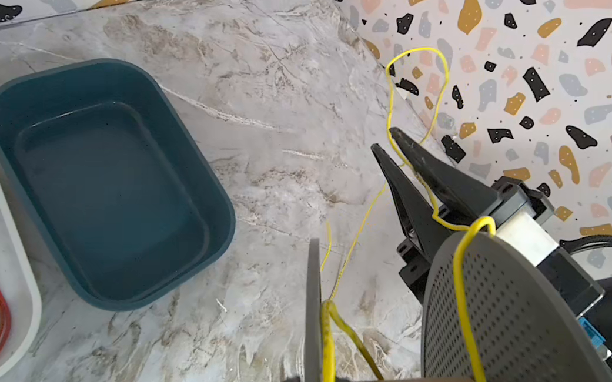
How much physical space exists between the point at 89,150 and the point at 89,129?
25 mm

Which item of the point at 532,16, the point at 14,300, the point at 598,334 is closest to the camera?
the point at 598,334

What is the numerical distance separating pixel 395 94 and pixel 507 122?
20.8 centimetres

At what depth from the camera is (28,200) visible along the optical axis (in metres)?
0.358

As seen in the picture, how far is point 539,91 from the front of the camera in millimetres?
652

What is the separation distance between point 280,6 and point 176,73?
247mm

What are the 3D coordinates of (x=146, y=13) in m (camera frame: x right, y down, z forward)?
(-0.225, -0.236, 0.567)

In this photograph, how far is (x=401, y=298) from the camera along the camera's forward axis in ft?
1.877

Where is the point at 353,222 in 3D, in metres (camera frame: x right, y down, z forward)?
(0.071, 0.044, 0.585)

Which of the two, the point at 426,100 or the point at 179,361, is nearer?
the point at 179,361

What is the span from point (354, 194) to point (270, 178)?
0.449ft

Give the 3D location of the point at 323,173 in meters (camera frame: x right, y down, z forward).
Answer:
(0.028, -0.025, 0.594)

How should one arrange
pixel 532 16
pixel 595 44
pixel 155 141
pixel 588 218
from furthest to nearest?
pixel 588 218
pixel 532 16
pixel 595 44
pixel 155 141

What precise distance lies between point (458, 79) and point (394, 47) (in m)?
0.145

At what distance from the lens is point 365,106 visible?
2.264ft

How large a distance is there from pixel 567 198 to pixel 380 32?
463 millimetres

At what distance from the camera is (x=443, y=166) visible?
0.825 ft

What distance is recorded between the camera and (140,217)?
0.456 m

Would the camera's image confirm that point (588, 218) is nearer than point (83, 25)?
No

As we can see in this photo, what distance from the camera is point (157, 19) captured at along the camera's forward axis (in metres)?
0.572

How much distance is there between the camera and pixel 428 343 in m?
0.181

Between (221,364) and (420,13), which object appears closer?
(221,364)

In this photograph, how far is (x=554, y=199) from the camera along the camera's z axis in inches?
28.11
